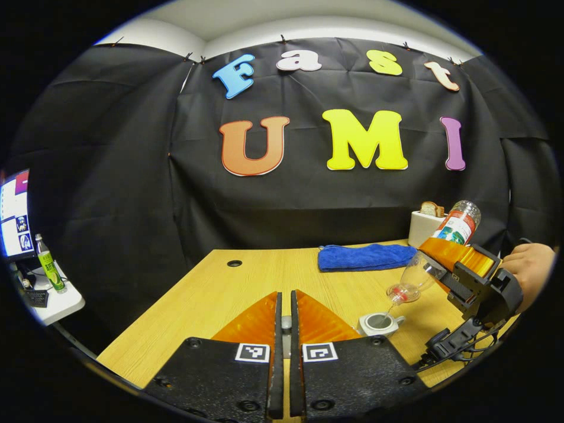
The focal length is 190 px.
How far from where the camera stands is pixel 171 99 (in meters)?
0.67

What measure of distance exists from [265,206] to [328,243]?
30.1 cm

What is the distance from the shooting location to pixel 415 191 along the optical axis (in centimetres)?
63.0

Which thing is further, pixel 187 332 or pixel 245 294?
pixel 245 294

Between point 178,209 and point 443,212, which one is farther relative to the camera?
point 178,209

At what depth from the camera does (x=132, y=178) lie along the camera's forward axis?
54.8 centimetres

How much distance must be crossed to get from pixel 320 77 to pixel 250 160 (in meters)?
0.56

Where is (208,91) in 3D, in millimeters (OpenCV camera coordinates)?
(-387, -705, 735)

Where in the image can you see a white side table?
[59, 302]

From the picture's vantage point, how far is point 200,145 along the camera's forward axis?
0.73 metres

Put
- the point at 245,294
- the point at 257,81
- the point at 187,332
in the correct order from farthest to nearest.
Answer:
the point at 257,81 > the point at 245,294 > the point at 187,332

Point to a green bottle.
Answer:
(49,270)

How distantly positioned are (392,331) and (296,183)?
62.2 cm

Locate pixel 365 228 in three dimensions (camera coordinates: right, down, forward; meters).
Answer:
(0.332, 0.074, 0.699)

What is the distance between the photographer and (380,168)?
0.65 meters

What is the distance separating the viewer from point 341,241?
72.6 cm

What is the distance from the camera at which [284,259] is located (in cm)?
63.5

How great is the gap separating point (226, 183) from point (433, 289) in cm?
81.1

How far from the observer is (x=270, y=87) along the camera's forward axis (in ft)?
2.32

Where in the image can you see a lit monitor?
(12, 213)
